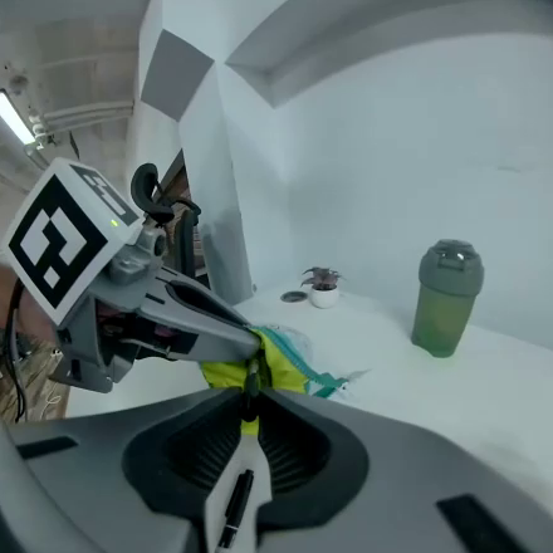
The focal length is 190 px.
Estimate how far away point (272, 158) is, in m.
0.521
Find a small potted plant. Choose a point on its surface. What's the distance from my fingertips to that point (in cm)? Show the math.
Where the fingertips would meet: at (244, 383), depth ≈ 10.7 cm
Small potted plant: at (324, 295), depth ≈ 36.6 cm
Ahead = object depth - fingertip depth = 36.6 - 10.7 = 25.9 cm
Right of the fingertips ≈ 14.4 cm
Down from the fingertips ≈ -5.0 cm
Total distance = sqrt(ahead^2 + right^2 + down^2) = sqrt(25.9^2 + 14.4^2 + (-5.0)^2) = 30.1 cm
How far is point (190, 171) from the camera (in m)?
0.696
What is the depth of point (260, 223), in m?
0.555
